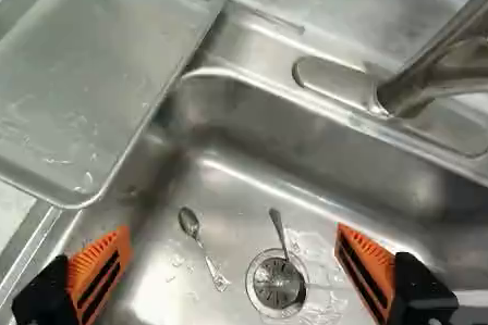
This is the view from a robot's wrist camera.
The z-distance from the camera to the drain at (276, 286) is 45.7 centimetres.
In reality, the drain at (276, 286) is 10.1 centimetres wide.
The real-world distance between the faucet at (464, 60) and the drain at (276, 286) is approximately 40.1 centimetres.
